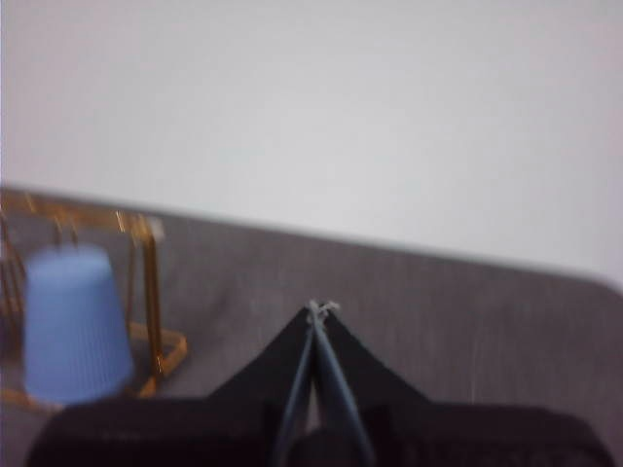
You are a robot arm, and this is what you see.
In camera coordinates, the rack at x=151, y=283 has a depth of 394 mm.
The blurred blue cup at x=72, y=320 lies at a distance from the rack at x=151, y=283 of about 77 mm.
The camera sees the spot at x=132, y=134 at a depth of 793 mm.
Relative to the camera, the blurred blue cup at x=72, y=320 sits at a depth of 326 mm.
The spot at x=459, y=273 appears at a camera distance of 723 mm.
